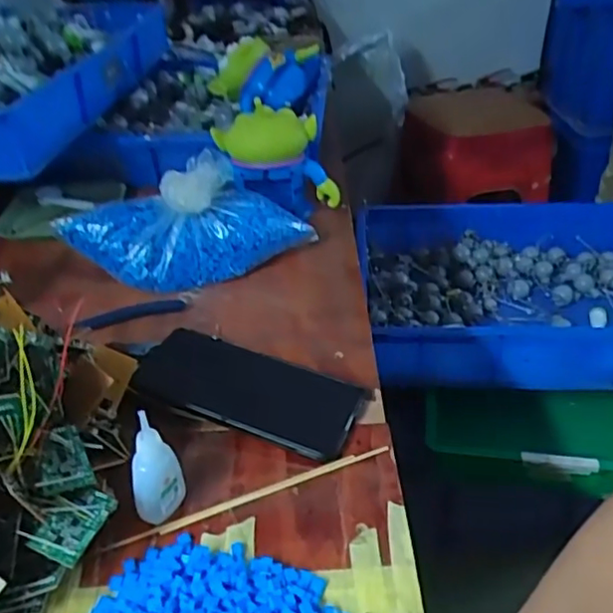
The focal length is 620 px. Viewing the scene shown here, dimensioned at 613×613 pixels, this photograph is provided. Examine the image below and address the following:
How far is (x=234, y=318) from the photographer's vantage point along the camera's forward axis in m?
0.596

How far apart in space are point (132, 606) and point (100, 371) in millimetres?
151

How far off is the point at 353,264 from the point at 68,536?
419mm

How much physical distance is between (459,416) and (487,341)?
0.580 feet

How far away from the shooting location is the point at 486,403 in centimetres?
103.5

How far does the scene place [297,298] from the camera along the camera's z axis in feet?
2.062

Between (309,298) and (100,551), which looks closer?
(100,551)

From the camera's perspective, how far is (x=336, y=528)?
1.315 feet

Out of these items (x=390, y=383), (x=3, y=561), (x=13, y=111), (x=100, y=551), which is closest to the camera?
(x=3, y=561)

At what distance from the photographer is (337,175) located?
189.5 centimetres

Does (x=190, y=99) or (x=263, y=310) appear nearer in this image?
(x=263, y=310)

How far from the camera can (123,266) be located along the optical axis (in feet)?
2.143

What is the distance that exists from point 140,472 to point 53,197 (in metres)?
0.603

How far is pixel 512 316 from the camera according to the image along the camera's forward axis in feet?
3.704

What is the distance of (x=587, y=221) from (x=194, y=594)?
1174 millimetres

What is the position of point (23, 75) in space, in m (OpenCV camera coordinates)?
(-0.416, -0.340, 0.907)

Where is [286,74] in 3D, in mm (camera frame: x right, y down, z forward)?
(-35, -397, 1055)

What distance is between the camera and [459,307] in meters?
1.123

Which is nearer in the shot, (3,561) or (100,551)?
(3,561)

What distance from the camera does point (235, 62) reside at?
1.060 meters

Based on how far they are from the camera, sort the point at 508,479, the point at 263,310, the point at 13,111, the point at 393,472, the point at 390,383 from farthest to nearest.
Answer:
the point at 390,383 > the point at 508,479 > the point at 13,111 > the point at 263,310 > the point at 393,472

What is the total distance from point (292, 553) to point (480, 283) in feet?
3.012

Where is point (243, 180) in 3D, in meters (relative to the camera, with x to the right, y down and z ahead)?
(-0.076, -0.152, 0.747)
